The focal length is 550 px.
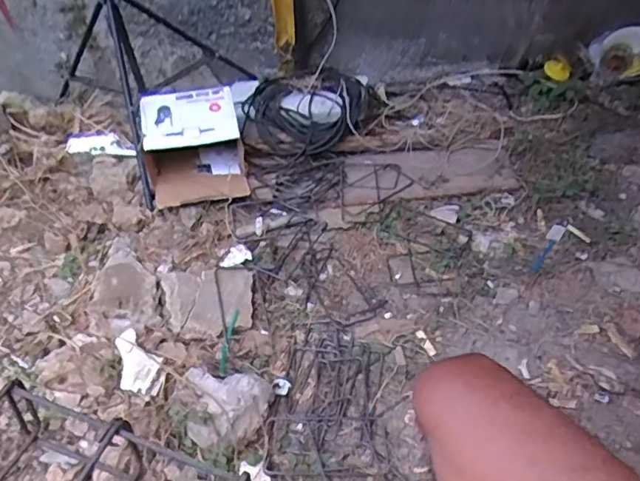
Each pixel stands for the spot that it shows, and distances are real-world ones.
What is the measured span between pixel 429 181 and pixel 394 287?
329mm

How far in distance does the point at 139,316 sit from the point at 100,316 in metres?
0.07

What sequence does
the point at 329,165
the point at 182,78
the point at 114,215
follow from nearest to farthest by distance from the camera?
the point at 114,215 < the point at 329,165 < the point at 182,78

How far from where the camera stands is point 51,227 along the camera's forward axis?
1167mm

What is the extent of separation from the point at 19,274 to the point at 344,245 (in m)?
0.67

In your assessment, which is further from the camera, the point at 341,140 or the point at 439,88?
the point at 439,88

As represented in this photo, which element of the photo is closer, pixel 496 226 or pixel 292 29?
pixel 496 226

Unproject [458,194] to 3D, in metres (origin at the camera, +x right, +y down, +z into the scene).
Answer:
(0.328, -0.109, 1.290)

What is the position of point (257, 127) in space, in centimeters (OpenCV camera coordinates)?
(-15.9, -28.6, 138.6)

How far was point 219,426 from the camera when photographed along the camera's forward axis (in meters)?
0.86

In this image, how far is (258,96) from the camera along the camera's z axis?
143.7cm

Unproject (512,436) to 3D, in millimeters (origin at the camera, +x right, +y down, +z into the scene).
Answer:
(164, 166, 464)

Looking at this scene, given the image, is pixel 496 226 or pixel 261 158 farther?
pixel 261 158

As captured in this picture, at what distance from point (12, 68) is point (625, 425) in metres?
1.66

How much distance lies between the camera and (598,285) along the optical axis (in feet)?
3.60

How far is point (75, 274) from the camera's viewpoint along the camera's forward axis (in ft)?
3.63

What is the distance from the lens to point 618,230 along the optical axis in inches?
46.90

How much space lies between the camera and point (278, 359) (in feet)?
3.26

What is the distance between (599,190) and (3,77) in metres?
1.60

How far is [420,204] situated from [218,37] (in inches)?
28.33

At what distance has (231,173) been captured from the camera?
128.6cm

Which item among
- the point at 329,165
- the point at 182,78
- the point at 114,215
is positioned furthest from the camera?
the point at 182,78

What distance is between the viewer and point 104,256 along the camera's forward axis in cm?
113.6
